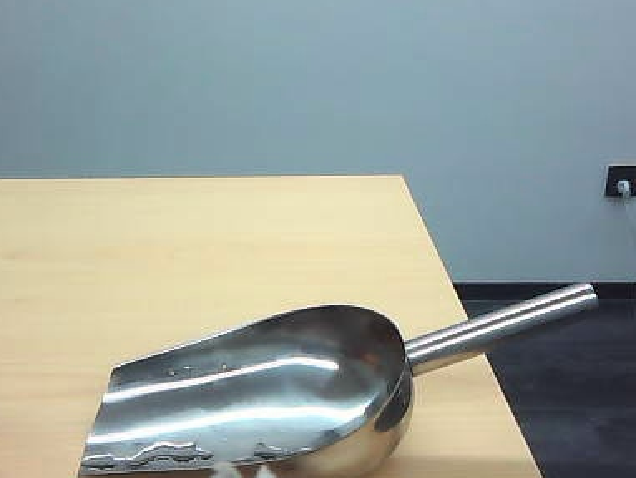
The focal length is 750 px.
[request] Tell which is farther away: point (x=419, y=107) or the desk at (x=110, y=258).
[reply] point (x=419, y=107)
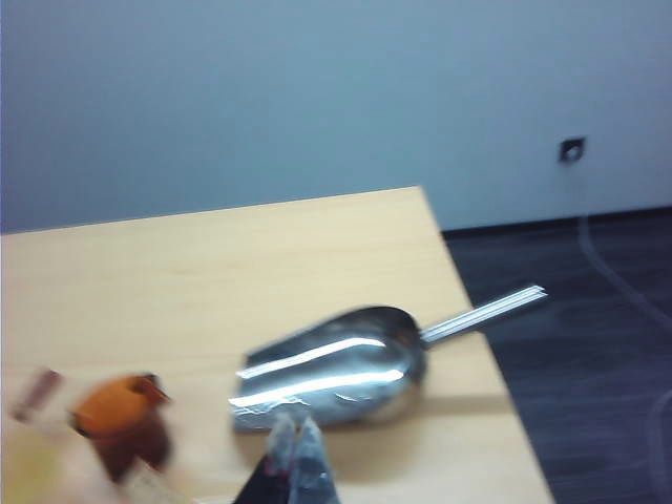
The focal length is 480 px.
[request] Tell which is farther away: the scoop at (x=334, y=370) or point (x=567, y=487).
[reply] point (x=567, y=487)
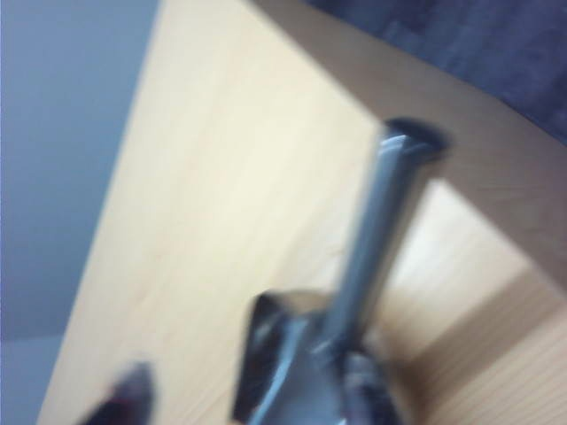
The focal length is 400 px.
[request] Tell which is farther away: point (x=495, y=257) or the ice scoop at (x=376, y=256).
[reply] point (x=495, y=257)
